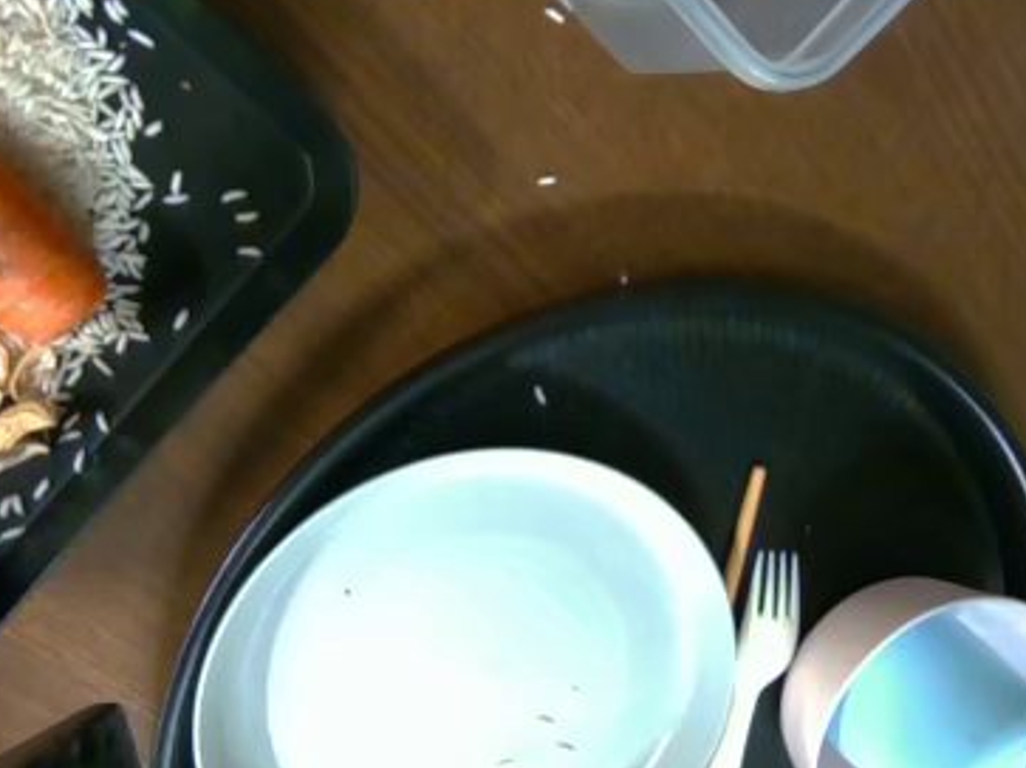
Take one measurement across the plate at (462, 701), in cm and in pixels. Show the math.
True size ~ 18.7 cm
Edges: (199, 690), (730, 690)
Apparent size = 730 - 199 = 531 px
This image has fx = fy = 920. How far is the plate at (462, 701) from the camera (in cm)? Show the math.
Depth = focal length * true size / apparent size = 920 * 18.7 / 531 = 32.4 cm
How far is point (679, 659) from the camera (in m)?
0.35
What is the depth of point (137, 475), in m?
0.28
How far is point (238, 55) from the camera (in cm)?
25.3
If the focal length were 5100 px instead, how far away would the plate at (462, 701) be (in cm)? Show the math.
Depth = focal length * true size / apparent size = 5100 * 18.7 / 531 = 179.6 cm
